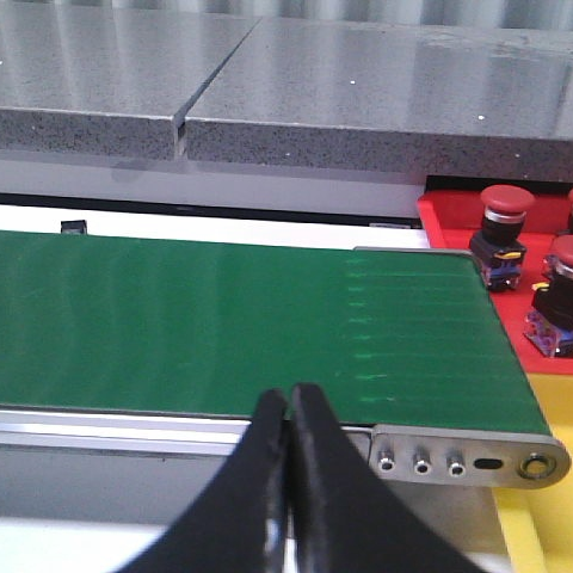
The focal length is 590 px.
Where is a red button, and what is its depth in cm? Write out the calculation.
Location: (499, 197)
Endpoints: (481, 198), (534, 198)
Size in pixels = 534 - 481 = 53 px
True size ≈ 3.6 cm
Depth = focal length · true size / size in pixels = 590 · 3.6 / 53 = 40.1 cm
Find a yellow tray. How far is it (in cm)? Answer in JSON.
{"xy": [558, 525], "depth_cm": 28.2}
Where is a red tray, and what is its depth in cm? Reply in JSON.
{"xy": [451, 214], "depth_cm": 53.6}
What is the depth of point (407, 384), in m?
0.265
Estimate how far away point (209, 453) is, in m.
0.251
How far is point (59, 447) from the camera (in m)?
0.253
